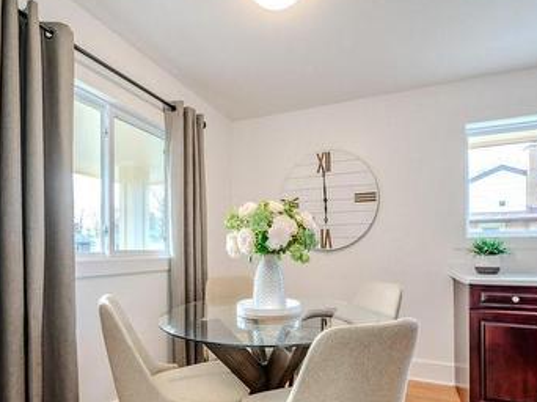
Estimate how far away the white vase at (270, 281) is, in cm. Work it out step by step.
Opposite edges: (269, 254), (269, 308)
True size ≈ 26.5 cm
Size in the image = 308 − 254 = 54 px
Focal length ≈ 350 px
Depth = focal length × true size ÷ size in the image = 350 × 26.5 ÷ 54 = 171.8 cm
